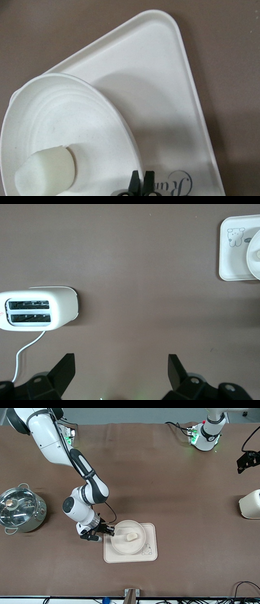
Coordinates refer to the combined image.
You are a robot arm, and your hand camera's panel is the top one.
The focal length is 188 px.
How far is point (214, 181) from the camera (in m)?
0.166
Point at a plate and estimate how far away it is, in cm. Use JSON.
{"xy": [58, 117], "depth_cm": 19.6}
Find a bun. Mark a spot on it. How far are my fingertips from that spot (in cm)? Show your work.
Where the fingertips would meet: pixel (143, 181), depth ≈ 16.4 cm
Bun: pixel (46, 174), depth ≈ 16.8 cm
Ahead = object depth − fingertip depth = 16.8 − 16.4 = 0.4 cm
Right of the fingertips ≈ -8.8 cm
Down from the fingertips ≈ -0.4 cm
Distance = √(ahead² + right² + down²) = √(0.4² + (-8.8)² + (-0.4)²) = 8.8 cm
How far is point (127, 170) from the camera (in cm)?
16.8
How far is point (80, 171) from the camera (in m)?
0.193
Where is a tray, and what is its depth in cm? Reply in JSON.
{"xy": [160, 92], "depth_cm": 18.8}
